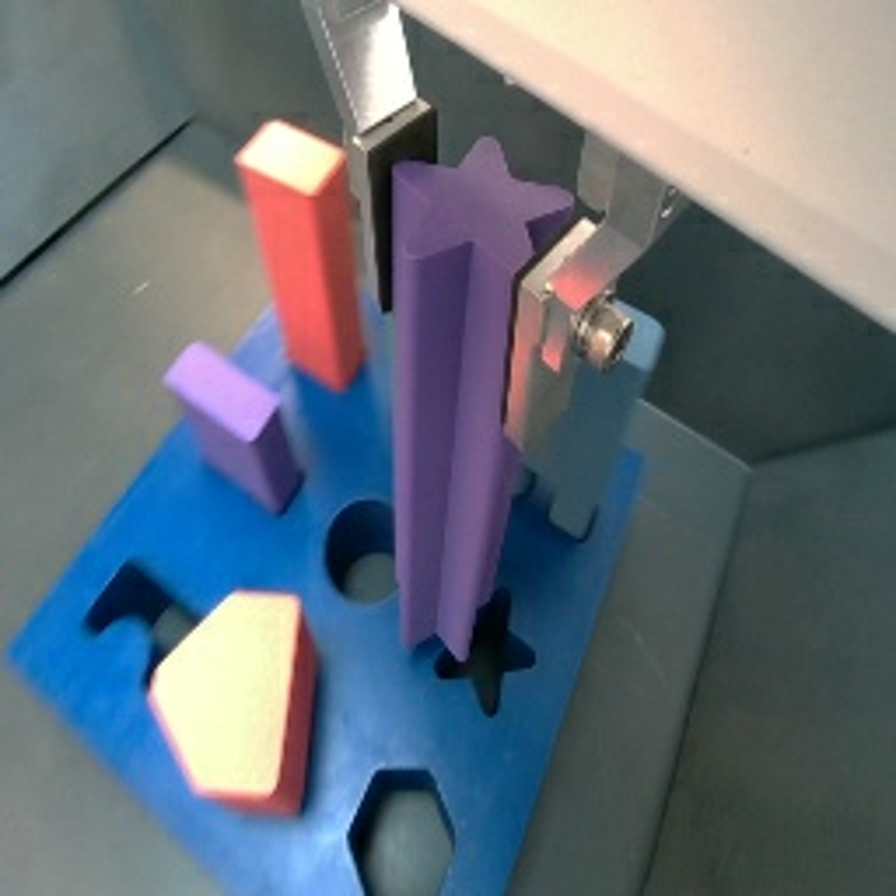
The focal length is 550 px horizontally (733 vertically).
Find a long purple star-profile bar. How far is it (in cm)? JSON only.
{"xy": [463, 239], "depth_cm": 11.9}
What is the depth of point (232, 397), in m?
0.24
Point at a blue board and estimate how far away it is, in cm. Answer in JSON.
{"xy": [379, 705], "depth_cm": 24.0}
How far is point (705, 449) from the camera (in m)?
0.36
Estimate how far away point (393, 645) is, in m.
0.25
